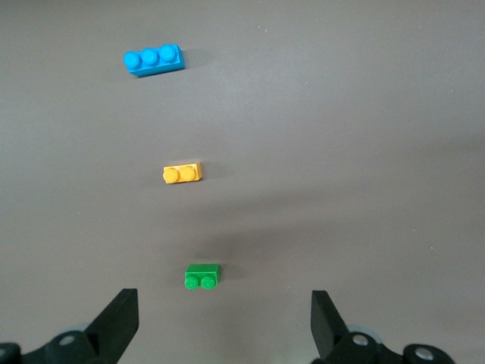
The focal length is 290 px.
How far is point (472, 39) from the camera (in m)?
0.523
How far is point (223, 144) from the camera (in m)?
0.568
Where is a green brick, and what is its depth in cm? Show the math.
Location: (202, 277)
Opposite edges: (184, 277), (219, 277)
Apparent size = 219 - 184 = 35 px
Actual size ~ 6.8 cm
Depth = focal length * actual size / apparent size = 290 * 6.8 / 35 = 56.3 cm
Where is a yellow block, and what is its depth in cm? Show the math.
Location: (183, 173)
Opposite edges: (163, 175), (202, 171)
Apparent size = sqrt((202 - 163)**2 + (175 - 171)**2) = 39 px
Actual size ~ 7.2 cm
Depth = focal length * actual size / apparent size = 290 * 7.2 / 39 = 53.5 cm
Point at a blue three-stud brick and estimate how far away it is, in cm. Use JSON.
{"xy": [153, 60], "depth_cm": 50.2}
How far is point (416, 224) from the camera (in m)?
0.586
